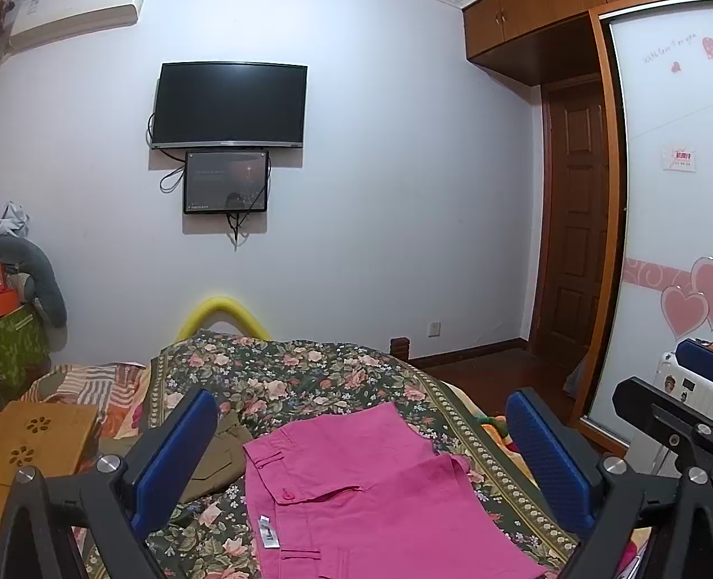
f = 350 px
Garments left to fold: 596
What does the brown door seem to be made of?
Dark brown wood
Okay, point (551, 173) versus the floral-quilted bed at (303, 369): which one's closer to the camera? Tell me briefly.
The closer one is the floral-quilted bed at (303, 369).
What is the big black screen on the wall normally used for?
It is normally used for watching programmes and videos.
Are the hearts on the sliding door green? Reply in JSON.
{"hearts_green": false, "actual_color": "pink"}
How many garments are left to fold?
There are 596 garments left to fold.
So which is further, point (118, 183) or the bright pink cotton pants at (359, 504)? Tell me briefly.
Point (118, 183) lies farther out.
